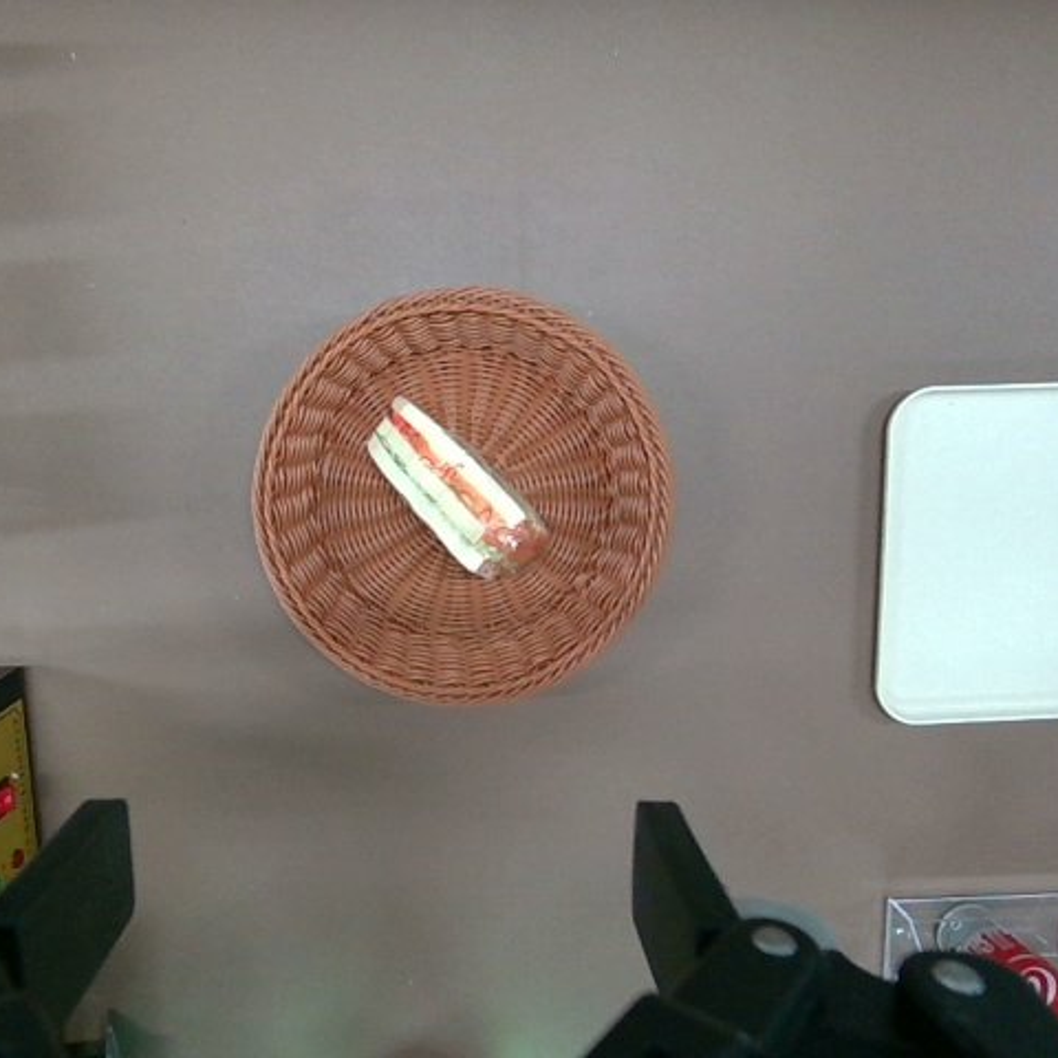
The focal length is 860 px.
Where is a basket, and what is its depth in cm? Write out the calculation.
Position in the image: (499, 364)
Opposite edges: (316, 643), (609, 350)
Span in pixels = √((609 − 316)² + (643 − 350)²) = 414 px
Actual span ≈ 27.6 cm
Distance from the camera = focal length × actual span ÷ span in pixels = 860 × 27.6 ÷ 414 = 57.3 cm
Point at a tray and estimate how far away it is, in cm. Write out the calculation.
Position in the image: (1017, 486)
Opposite edges: (1013, 386), (1013, 719)
Span in pixels = 719 − 386 = 333 px
Actual span ≈ 25.3 cm
Distance from the camera = focal length × actual span ÷ span in pixels = 860 × 25.3 ÷ 333 = 65.3 cm
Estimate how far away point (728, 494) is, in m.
0.63
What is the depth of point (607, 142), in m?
0.59
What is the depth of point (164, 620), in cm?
63.7
